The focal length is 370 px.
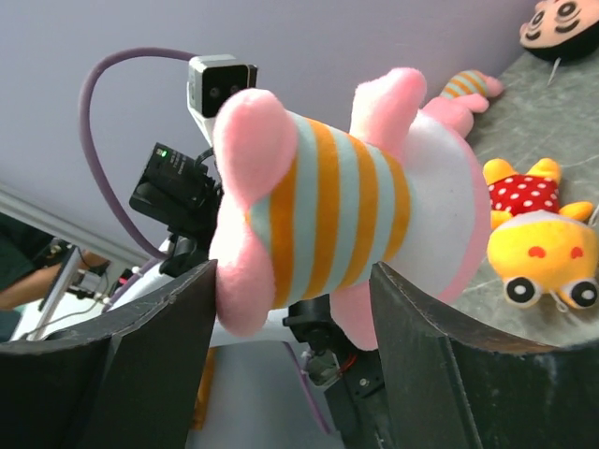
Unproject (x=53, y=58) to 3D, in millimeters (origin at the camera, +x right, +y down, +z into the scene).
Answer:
(-374, -243, 539)

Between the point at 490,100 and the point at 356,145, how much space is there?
0.628m

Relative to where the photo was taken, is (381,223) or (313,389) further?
(313,389)

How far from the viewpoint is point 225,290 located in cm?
14.0

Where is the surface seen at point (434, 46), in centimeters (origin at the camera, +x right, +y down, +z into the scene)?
(23.3, -32.0, 66.4)

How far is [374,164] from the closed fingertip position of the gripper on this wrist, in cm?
6.0

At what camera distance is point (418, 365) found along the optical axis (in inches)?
3.18

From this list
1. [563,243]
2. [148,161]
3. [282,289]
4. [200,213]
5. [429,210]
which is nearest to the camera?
[282,289]

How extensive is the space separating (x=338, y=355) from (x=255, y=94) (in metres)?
0.531

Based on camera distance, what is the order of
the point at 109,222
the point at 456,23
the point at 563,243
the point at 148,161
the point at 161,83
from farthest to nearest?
the point at 109,222 → the point at 456,23 → the point at 161,83 → the point at 563,243 → the point at 148,161

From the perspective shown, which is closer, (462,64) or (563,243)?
(563,243)

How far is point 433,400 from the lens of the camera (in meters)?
0.071

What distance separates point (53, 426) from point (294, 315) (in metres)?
0.473

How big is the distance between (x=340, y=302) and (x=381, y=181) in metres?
0.067

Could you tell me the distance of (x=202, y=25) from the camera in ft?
1.837

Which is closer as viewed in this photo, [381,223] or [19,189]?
[381,223]

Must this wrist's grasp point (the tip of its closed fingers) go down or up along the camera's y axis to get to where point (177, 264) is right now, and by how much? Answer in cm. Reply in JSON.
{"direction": "down", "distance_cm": 2.6}

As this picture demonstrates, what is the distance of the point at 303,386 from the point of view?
628mm

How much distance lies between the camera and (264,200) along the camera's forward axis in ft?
0.482

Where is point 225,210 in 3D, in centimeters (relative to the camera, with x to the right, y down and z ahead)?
(-3.5, -0.5, 15.8)

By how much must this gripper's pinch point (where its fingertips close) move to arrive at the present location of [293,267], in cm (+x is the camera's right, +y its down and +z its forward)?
(0.0, 0.0, 0.5)

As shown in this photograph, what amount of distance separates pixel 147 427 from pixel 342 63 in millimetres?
654

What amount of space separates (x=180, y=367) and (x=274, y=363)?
65.1cm

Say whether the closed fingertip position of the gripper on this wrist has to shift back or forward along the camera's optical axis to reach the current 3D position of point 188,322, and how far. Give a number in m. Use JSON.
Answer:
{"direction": "back", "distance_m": 0.041}

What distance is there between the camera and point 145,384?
8.1cm

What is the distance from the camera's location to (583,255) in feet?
1.300

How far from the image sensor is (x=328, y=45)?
0.620 metres
